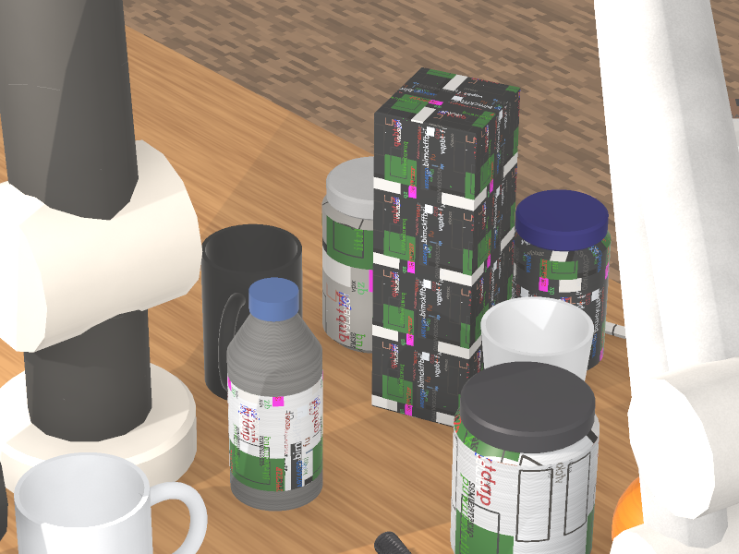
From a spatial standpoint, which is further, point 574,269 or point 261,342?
point 574,269

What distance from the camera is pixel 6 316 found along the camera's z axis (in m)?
1.492

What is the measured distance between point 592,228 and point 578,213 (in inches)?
0.79

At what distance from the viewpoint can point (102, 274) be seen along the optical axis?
1461mm

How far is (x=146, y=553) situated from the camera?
1.401 m

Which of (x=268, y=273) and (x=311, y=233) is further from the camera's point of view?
(x=311, y=233)

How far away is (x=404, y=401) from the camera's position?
161.9 cm

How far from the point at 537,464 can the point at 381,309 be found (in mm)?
214

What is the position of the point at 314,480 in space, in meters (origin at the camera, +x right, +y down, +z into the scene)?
(-0.034, 0.127, 1.536)

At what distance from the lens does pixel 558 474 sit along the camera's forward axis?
1423 millimetres

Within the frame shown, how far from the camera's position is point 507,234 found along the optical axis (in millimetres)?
1595

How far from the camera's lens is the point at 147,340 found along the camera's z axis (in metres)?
1.538

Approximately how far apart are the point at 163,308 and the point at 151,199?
26.7cm

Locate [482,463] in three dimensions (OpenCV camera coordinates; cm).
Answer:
(6.6, 10.8, 142.7)

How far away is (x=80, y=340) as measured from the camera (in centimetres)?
149.6

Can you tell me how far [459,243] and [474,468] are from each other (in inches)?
6.71

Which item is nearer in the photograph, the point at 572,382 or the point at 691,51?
the point at 691,51
